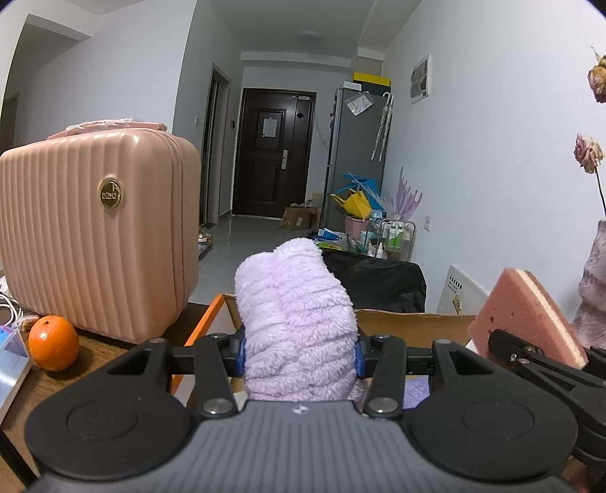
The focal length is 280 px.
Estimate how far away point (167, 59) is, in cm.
190.7
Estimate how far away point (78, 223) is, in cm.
21.7
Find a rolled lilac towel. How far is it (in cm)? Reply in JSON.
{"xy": [295, 322], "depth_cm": 10.8}
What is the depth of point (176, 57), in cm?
190.8
